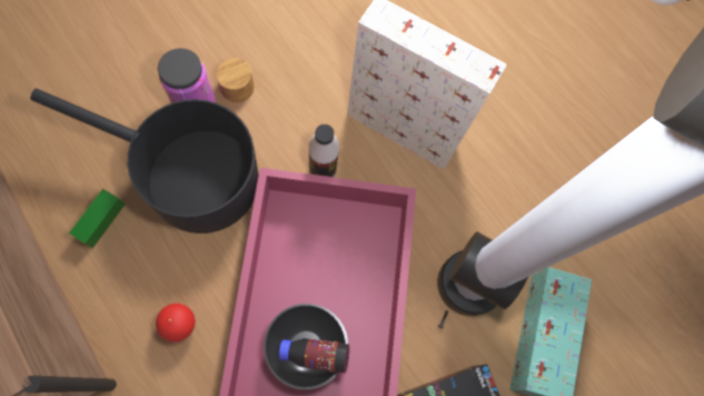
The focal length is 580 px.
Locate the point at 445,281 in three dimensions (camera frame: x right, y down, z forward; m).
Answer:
(0.154, 0.139, 0.955)

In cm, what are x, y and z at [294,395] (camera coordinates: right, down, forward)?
(-9.2, 31.6, 91.3)

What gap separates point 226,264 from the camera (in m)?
0.97

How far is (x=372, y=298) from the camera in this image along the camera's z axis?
38.19 inches

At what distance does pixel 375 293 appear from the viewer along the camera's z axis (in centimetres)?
97.3

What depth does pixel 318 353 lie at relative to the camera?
851 millimetres

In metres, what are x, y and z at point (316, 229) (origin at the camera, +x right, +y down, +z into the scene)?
(-0.062, 0.056, 1.001)

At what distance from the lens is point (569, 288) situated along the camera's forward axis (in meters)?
0.92

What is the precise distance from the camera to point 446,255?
1006 millimetres

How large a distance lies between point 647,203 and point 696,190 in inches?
1.61

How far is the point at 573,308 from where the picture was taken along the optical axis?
91.3cm

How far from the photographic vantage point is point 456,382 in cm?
86.2

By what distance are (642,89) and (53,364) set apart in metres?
1.15

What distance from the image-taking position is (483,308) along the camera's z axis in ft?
3.10
